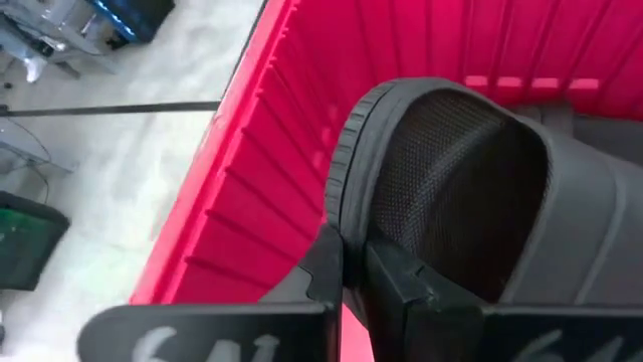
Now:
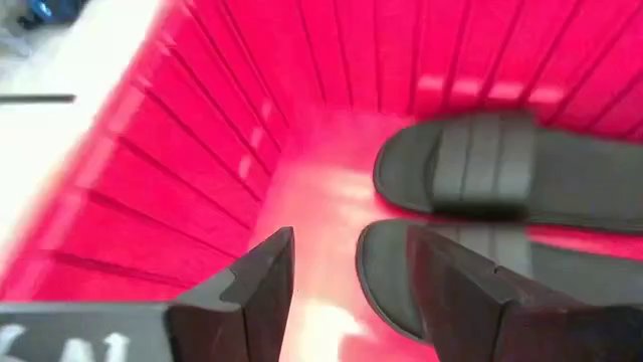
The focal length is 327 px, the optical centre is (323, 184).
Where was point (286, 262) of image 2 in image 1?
on the gripper
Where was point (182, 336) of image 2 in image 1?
on the gripper
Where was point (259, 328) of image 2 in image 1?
on the gripper
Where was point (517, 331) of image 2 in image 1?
on the gripper
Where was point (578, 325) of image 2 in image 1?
on the gripper
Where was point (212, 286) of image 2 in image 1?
on the gripper
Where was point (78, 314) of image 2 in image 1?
on the gripper
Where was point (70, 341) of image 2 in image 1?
on the gripper
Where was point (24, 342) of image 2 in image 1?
on the gripper
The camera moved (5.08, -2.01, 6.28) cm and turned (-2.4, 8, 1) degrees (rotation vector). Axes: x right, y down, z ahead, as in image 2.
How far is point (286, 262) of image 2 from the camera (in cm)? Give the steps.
In image 1: it moves with the camera, so can't triangulate
Estimated depth ≈ 8.9 cm
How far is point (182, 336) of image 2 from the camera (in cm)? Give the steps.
In image 1: it moves with the camera, so can't triangulate
Estimated depth ≈ 3.6 cm
